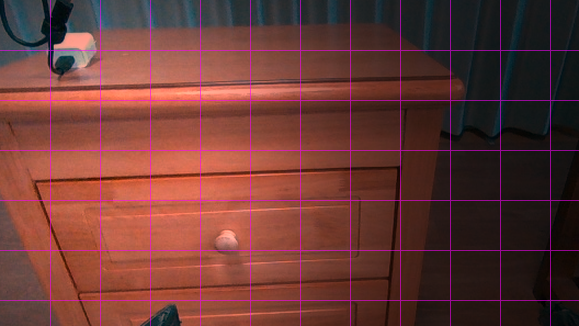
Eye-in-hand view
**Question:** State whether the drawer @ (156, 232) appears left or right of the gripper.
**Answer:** left

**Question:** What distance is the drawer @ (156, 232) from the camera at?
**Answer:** 48 cm

